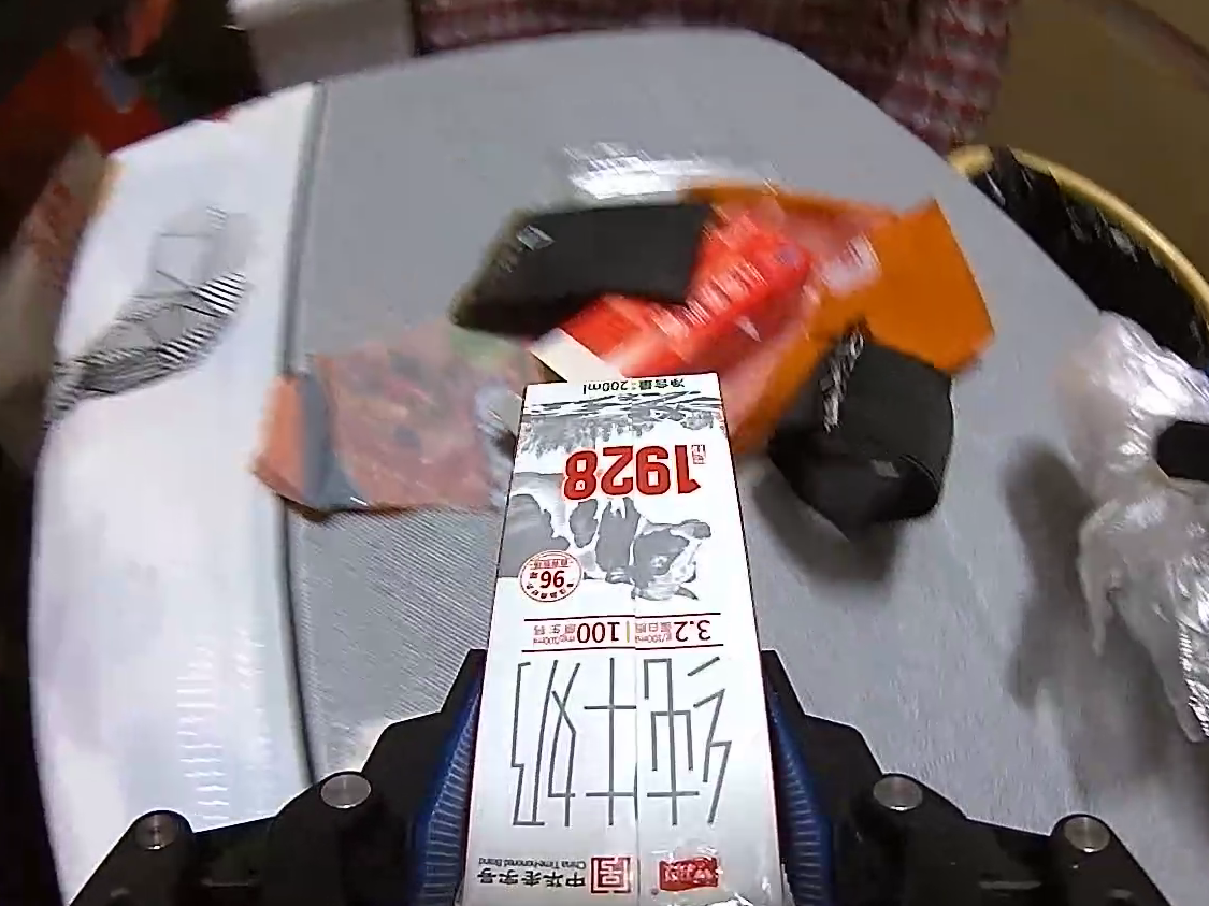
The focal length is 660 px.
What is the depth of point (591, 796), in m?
0.09
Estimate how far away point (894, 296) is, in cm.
21.3
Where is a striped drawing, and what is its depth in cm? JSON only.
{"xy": [161, 317], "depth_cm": 22.0}
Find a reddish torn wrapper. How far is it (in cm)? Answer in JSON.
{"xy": [378, 435], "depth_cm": 20.0}
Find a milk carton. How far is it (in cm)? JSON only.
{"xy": [625, 616], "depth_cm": 11.0}
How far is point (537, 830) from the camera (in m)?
0.09
